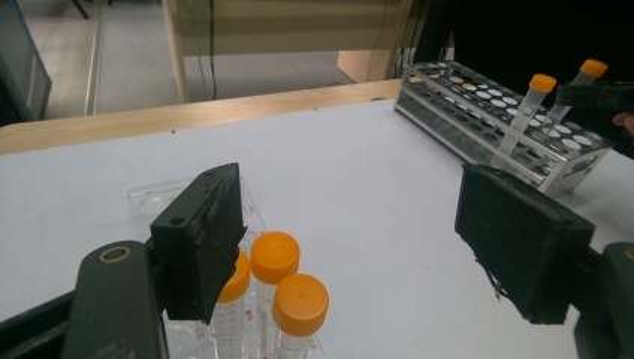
(1) More than 0.4 in wide: is that true of the orange cap seen at 299,299? (yes/no)
Solution: yes
